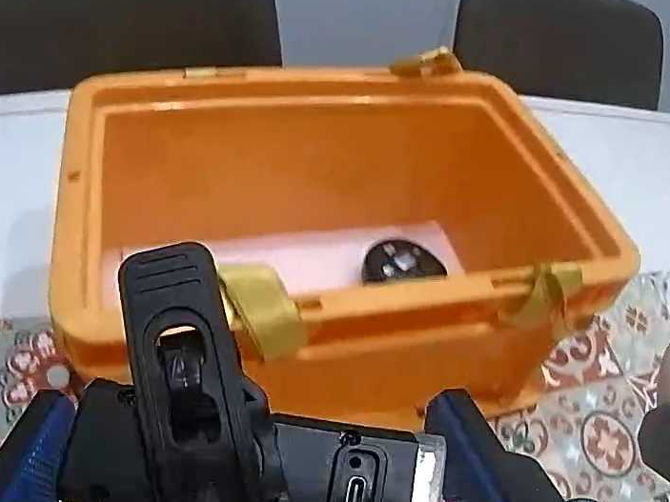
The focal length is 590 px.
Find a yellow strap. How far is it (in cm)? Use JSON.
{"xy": [259, 302], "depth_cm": 22.2}
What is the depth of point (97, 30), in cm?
62.2
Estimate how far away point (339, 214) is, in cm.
44.0
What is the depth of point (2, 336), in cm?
37.8
